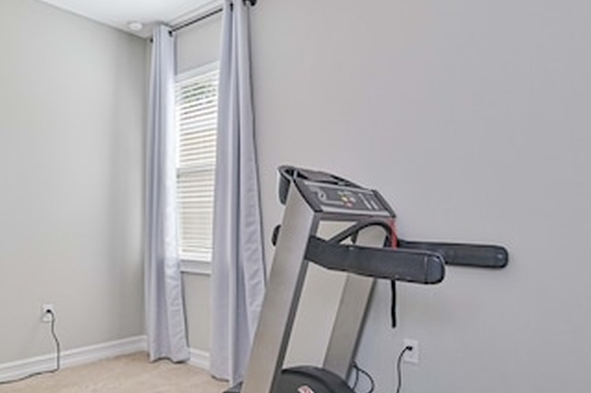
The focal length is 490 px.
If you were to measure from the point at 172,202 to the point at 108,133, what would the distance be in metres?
0.79

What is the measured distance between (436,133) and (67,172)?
103 inches

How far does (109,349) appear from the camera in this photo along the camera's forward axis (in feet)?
12.2

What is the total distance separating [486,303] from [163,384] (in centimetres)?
204

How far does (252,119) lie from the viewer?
3.33m

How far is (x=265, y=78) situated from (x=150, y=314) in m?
2.00

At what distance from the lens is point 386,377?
2.69 metres

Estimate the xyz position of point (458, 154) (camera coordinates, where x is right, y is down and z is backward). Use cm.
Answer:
(79, -20, -257)

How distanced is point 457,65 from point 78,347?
10.4ft

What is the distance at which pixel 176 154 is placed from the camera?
12.7 feet

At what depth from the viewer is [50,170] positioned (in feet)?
11.3

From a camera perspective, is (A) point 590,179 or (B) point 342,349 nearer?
(A) point 590,179

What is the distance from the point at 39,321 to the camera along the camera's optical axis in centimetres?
328

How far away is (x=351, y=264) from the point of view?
2.02 meters

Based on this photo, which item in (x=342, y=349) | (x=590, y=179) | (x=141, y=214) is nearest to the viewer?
(x=590, y=179)

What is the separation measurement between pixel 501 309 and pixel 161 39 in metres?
3.06

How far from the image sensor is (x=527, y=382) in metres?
2.30

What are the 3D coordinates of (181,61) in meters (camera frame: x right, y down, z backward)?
(-0.93, -1.07, -3.93)

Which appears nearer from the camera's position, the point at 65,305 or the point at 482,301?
the point at 482,301

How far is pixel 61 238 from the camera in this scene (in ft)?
11.4

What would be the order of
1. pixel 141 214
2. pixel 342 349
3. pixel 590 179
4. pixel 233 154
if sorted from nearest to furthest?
pixel 590 179 < pixel 342 349 < pixel 233 154 < pixel 141 214

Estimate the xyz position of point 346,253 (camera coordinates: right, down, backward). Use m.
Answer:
(0.20, 0.24, -2.05)

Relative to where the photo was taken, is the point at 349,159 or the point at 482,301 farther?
the point at 349,159
